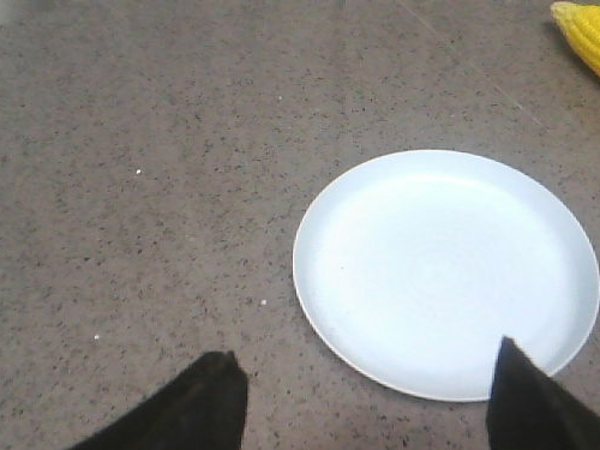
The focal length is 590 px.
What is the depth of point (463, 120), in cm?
44.9
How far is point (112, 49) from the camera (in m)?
0.486
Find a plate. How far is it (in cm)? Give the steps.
Pixel: (433, 255)
Endpoints: (293, 276), (599, 276)
Apparent span = 599 − 293 = 306 px
Real span ≈ 18.1 cm
Distance = focal length × real span / apparent span = 590 × 18.1 / 306 = 34.9 cm
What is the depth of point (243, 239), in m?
0.378
